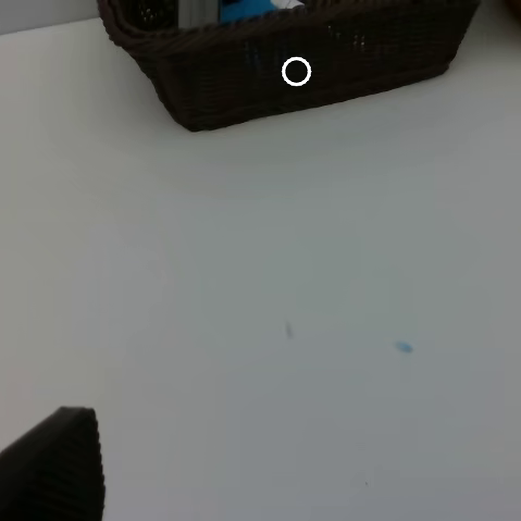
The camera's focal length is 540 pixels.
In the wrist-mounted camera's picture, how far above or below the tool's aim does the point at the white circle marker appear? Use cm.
Up by 4.6 cm.
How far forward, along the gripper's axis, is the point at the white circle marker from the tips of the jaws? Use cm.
Approximately 29.5 cm.
